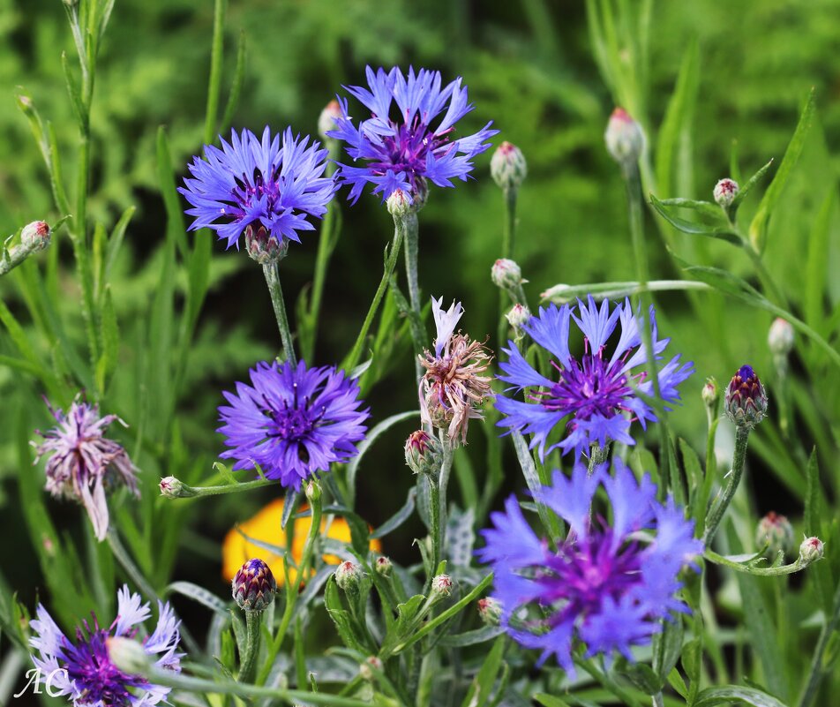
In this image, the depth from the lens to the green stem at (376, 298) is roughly 16 inches.
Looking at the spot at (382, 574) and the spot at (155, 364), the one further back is the spot at (155, 364).
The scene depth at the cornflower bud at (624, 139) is 15 inches.
